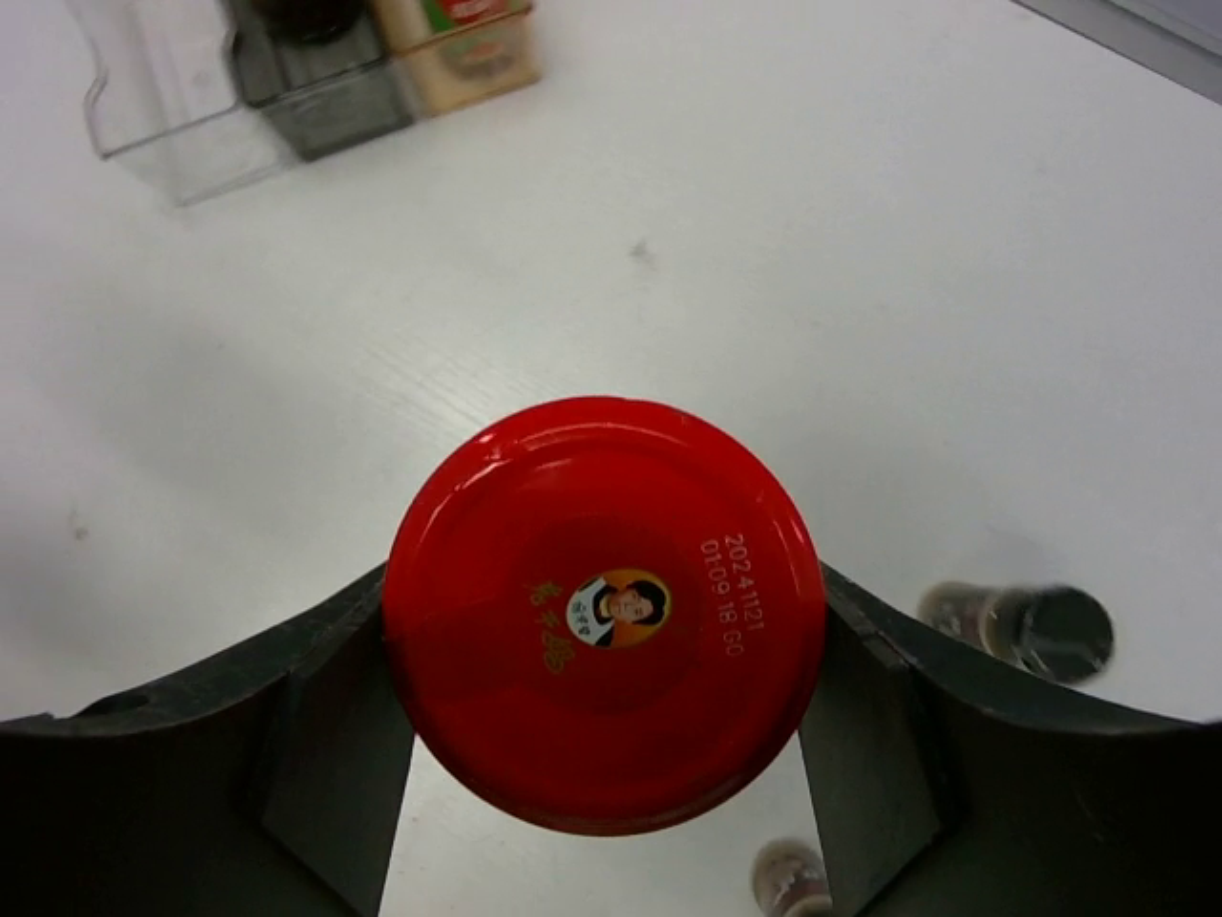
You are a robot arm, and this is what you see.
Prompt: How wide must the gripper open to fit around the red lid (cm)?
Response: 6.4cm

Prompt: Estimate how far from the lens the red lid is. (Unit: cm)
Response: 10.7cm

